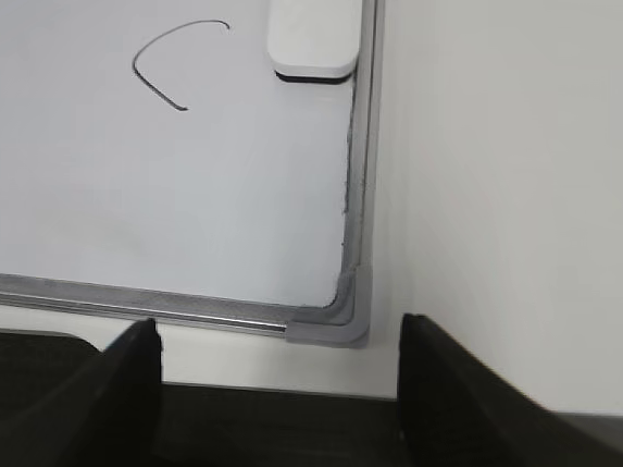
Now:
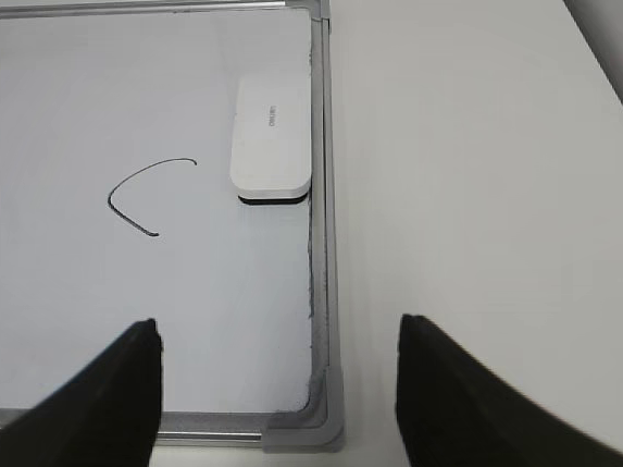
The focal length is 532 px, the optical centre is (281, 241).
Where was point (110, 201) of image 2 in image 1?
[135, 67]
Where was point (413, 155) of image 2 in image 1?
[476, 34]
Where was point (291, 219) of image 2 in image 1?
[332, 101]
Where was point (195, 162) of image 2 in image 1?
[228, 26]
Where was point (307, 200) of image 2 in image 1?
[350, 81]
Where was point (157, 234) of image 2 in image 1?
[185, 108]
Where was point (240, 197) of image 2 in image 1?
[277, 72]
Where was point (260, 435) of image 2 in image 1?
[285, 327]
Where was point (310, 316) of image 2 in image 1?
[344, 211]
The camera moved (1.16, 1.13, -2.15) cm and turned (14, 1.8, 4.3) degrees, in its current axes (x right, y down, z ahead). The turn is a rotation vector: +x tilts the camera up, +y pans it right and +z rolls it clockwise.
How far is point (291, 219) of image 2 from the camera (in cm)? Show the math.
In image 1: (332, 101)
Lens distortion: small
Corrected for the turn = (332, 101) rotated by (-14, -1.8, -4.3) degrees = (308, 231)
Shift in x = 308 − 291 = 17 px
Pixels from centre = 308 − 281 = 27 px
Depth = (focal length × move right − pixels from centre × move ahead) ÷ shift = (532 × 1.16 − 27 × (-2.15)) ÷ 17 = (617.12 − (-58.05)) ÷ 17 = 675.17 ÷ 17 = 39.7 cm
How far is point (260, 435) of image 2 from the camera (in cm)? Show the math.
In image 1: (285, 327)
Lens distortion: small
Corrected for the turn = (285, 327) rotated by (-14, -1.8, -4.3) degrees = (280, 469)
Shift in y = 469 − 435 = 34 px
Pixels from centre = 469 − 241 = 228 px
Depth = (focal length × move down − pixels from centre × move ahead) ÷ shift = (532 × 1.13 − 228 × (-2.15)) ÷ 34 = (601.16 − (-490.2)) ÷ 34 = 1091.36 ÷ 34 = 32.1 cm
